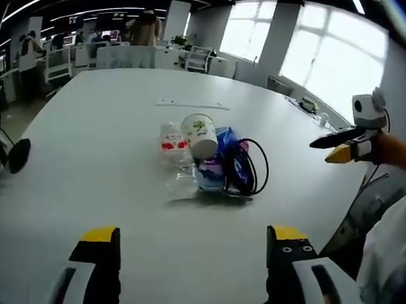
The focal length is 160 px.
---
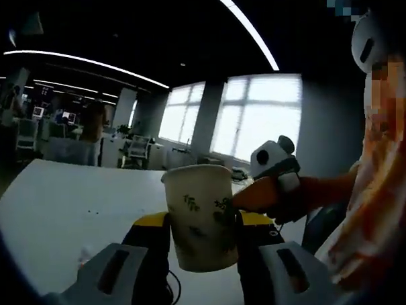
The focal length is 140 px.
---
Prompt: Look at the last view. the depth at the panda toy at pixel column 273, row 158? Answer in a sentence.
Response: Along the camera's viewing axis, the panda toy at pixel column 273, row 158 is 0.201 meters out.

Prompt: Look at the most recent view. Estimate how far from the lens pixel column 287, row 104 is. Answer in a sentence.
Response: Seen from the camera, pixel column 287, row 104 lies at a depth of 2.046 meters.

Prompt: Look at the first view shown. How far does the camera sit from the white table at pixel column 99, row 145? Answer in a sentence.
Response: The distance from the camera to the white table at pixel column 99, row 145 is 0.290 meters.

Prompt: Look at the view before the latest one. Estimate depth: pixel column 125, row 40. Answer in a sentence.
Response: The estimated depth of pixel column 125, row 40 from the camera is 2.558 meters.

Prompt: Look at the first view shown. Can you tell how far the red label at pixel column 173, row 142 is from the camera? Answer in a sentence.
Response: Judging by eye, the red label at pixel column 173, row 142 is 0.273 meters from the camera.

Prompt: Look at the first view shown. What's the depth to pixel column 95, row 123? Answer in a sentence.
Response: Pixel column 95, row 123 sits 0.343 meters from the camera.

